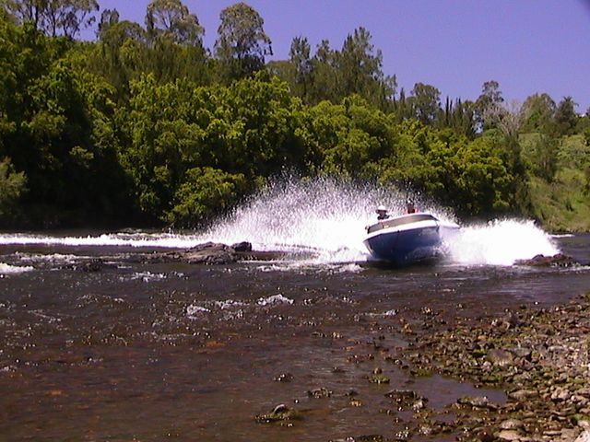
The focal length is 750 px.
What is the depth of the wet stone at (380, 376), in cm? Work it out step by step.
Edge pixels: (368, 378), (389, 378)
Real span ~ 34.2 cm
Span in the image = 389 - 368 = 21 px
Depth = focal length * real span / span in the image = 750 * 34.2 / 21 = 1221.4 cm
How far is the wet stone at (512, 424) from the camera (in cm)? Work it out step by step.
Edge pixels: (500, 423), (523, 424)
Real span ~ 29.6 cm
Span in the image = sqrt((523 - 500)**2 + (424 - 423)**2) = 23 px
Depth = focal length * real span / span in the image = 750 * 29.6 / 23 = 965.2 cm
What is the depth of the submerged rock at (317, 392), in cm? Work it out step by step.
Edge pixels: (306, 393), (332, 392)
Real span ~ 38.7 cm
Span in the image = sqrt((332 - 306)**2 + (393 - 392)**2) = 26 px
Depth = focal length * real span / span in the image = 750 * 38.7 / 26 = 1116.3 cm
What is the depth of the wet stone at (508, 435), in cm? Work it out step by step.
Edge pixels: (499, 432), (521, 438)
Real span ~ 28.5 cm
Span in the image = sqrt((521 - 499)**2 + (438 - 432)**2) = 23 px
Depth = focal length * real span / span in the image = 750 * 28.5 / 23 = 929.3 cm
